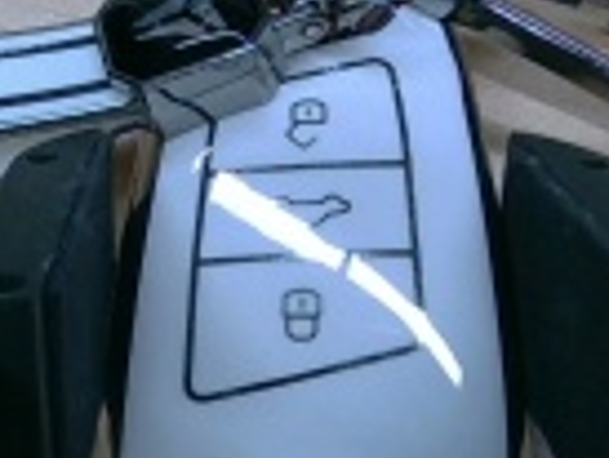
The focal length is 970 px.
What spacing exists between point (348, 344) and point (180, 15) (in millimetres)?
37

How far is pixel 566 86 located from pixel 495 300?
4.8 centimetres

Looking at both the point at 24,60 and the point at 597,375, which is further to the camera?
the point at 24,60

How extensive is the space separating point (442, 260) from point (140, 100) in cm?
3.4

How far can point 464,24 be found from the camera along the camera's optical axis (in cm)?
12.2

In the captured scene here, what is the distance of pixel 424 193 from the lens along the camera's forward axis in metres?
0.094

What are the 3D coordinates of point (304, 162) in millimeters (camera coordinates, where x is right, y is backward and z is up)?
(0, -96, 7)

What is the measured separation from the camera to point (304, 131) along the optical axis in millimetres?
97

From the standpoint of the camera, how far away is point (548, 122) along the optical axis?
0.125m

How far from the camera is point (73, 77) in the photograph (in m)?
0.098

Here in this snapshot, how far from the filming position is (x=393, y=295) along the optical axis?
0.292 feet

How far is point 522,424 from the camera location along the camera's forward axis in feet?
0.281

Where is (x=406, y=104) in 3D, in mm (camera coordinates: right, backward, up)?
(10, -98, 13)

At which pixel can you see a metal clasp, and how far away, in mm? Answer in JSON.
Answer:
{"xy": [566, 20], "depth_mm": 130}

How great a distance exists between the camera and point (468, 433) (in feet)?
0.274
